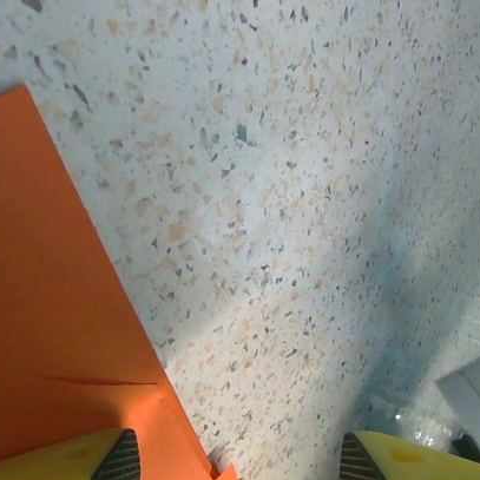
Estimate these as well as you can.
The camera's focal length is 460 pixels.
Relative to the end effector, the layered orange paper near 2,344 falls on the left.
